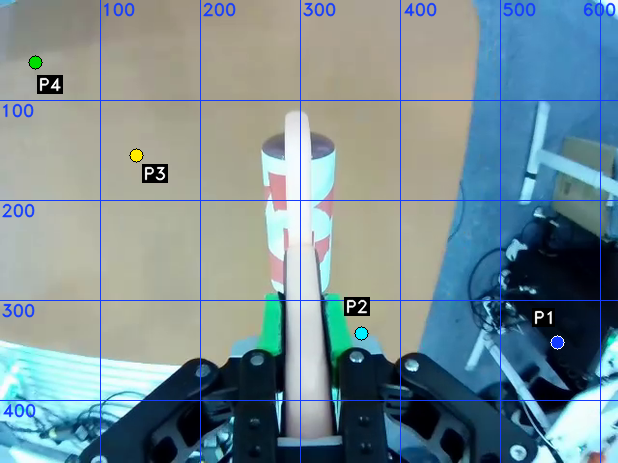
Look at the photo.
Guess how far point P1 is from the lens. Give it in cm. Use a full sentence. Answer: From where the picture was taken, point P1 is about 112.7 cm away.
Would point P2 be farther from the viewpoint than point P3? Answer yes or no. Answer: yes
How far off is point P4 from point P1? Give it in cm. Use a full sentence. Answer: distance from point P1 to point P4 is roughly 172.5 cm
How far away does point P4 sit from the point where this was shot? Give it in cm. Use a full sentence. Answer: Point P4 lies at roughly 32.1 cm from the camera.
